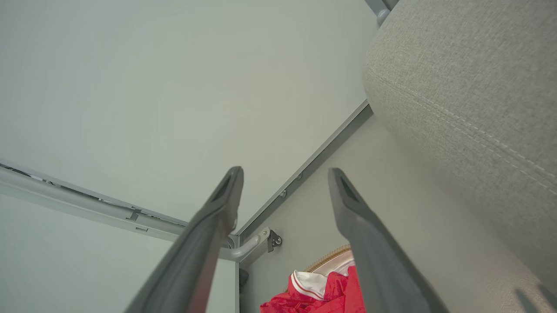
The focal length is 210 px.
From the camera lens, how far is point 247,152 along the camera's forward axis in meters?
0.721

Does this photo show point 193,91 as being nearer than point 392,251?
No

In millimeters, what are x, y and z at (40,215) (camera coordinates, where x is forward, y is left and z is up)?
(553, 657, -164)

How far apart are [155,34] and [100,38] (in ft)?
0.404

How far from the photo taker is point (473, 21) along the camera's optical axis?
184 mm

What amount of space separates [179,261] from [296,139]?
0.668 metres

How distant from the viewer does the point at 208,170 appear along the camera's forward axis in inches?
28.99

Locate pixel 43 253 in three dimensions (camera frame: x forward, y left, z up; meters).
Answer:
(0.500, 0.590, -0.244)

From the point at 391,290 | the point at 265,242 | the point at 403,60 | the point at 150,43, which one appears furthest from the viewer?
the point at 265,242

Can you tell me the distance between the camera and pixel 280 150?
2.408ft

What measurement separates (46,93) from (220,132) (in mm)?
446

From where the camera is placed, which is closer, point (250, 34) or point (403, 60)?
point (403, 60)

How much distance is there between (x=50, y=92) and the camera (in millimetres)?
513

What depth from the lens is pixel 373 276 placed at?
0.061 meters

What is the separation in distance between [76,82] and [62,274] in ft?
1.575

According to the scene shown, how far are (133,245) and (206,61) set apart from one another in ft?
1.945

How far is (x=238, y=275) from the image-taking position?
0.801m

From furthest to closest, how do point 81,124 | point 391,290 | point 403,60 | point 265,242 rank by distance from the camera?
point 265,242
point 81,124
point 403,60
point 391,290

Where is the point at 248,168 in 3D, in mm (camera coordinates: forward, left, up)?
(757, 106, -43)

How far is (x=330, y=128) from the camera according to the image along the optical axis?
71.4 centimetres

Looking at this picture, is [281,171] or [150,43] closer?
[150,43]

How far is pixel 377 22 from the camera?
1.791 ft

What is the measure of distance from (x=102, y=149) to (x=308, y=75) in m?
0.649
